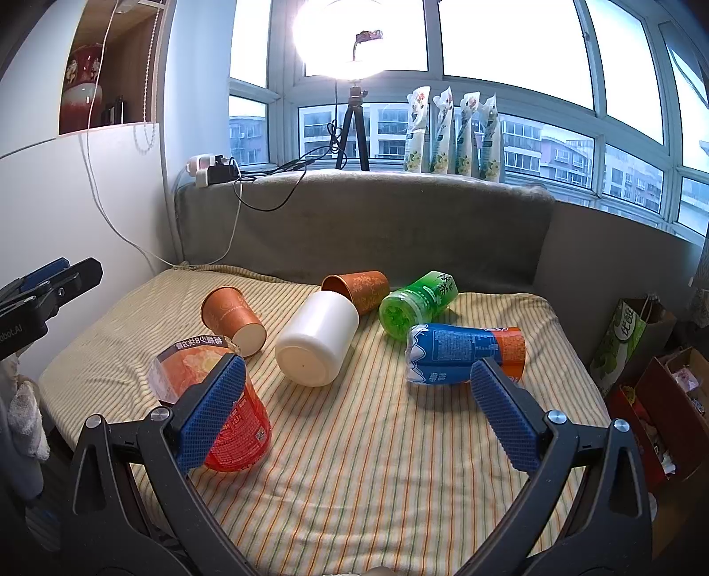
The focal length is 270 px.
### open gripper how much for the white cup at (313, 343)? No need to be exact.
7 cm

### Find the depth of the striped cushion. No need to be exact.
18 cm

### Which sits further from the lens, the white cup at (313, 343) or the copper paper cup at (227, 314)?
the copper paper cup

